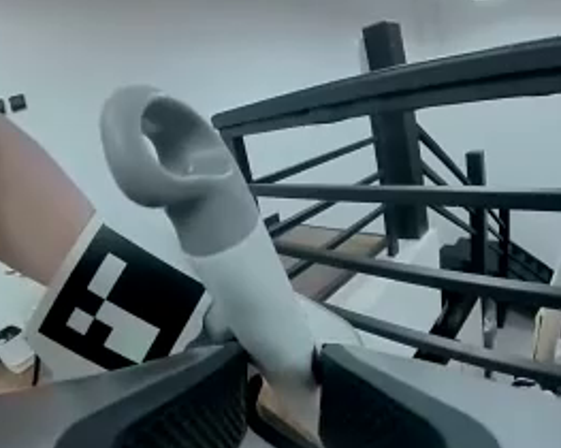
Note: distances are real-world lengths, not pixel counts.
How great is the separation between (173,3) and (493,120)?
4.656 metres

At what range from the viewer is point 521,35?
11.892 ft

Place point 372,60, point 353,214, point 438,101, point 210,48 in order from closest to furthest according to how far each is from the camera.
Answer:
point 438,101 < point 372,60 < point 210,48 < point 353,214

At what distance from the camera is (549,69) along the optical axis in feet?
1.072

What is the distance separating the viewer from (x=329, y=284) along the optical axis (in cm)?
142.6

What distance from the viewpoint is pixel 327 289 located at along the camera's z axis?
4.638 ft

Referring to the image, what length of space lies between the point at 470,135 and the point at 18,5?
5599 mm

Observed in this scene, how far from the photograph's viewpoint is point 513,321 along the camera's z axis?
14.158ft

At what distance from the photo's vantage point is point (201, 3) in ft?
6.916

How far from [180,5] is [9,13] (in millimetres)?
1162

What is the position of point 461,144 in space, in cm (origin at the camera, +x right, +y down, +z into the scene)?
(292.3, -124.1, 470.0)

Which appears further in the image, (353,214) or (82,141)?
(353,214)

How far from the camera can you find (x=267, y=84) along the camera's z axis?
264.4 centimetres

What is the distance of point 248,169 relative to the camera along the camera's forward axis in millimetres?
959

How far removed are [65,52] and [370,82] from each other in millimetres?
1960

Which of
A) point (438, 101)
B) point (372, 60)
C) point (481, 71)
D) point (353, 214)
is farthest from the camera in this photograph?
point (353, 214)

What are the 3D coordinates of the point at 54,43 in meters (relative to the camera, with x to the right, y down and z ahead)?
(-1.363, -1.041, 1.531)

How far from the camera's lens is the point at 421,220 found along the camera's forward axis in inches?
70.60

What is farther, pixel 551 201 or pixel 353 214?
pixel 353 214

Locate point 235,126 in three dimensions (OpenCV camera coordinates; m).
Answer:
(-0.127, -0.273, 0.883)

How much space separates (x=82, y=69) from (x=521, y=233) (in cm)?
577.5

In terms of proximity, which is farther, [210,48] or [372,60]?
[210,48]

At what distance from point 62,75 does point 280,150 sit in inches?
71.17
